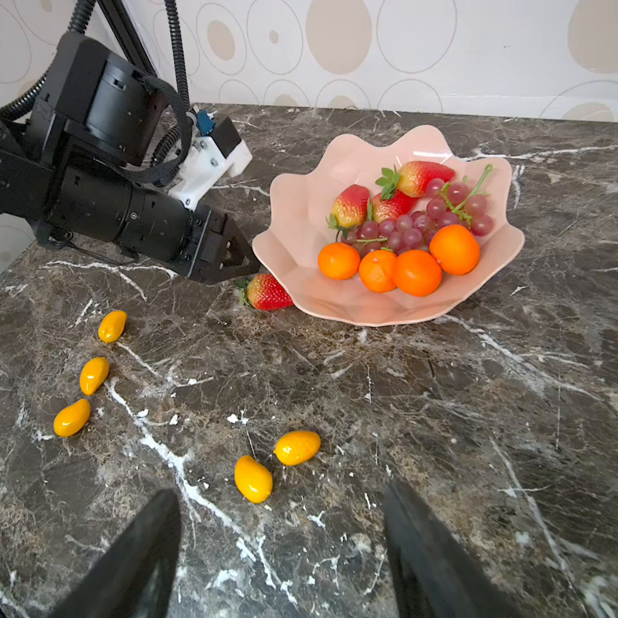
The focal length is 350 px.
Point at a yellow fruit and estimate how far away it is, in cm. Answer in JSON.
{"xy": [254, 479], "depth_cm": 28.0}
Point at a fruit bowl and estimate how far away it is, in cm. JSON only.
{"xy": [295, 237], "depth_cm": 39.6}
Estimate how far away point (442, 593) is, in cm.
6.2
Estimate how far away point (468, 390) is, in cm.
29.5
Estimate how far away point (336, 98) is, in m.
0.586
